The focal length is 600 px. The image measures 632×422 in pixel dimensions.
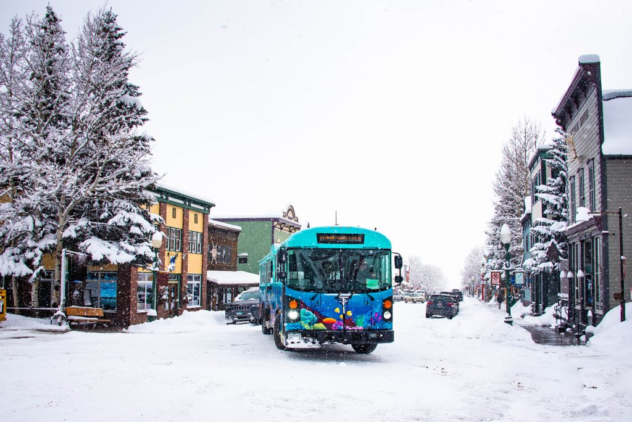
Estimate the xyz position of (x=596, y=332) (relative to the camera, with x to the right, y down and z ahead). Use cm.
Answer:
(980, 424, 2097)

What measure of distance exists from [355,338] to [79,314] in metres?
18.0

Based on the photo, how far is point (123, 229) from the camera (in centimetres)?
2772

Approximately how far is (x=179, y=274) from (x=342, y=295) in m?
27.0

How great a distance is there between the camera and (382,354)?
15695mm

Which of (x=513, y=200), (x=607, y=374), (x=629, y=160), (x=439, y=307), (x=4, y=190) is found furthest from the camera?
(x=513, y=200)

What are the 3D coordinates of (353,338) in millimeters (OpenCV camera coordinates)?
(843, 2878, 13555)

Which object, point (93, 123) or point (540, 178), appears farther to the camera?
point (540, 178)

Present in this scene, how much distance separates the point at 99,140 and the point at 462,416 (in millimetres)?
23740

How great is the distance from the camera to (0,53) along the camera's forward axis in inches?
1027

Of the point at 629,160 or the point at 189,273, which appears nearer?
the point at 629,160

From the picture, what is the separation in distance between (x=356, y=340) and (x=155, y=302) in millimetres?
19854

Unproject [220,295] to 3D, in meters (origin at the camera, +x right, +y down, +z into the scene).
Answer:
(-7.43, 6.57, 46.47)

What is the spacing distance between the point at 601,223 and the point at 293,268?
14.2m

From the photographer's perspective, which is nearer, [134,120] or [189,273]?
[134,120]

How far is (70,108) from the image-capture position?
26250 millimetres

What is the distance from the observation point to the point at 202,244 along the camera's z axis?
1652 inches

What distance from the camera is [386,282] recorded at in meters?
14.1

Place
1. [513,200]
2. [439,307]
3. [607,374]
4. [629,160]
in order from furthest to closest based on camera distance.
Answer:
[513,200], [439,307], [629,160], [607,374]

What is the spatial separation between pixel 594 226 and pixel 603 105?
197 inches

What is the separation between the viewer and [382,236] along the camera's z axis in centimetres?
1443

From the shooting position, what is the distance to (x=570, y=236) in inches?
1092

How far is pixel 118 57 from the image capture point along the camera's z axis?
2852cm
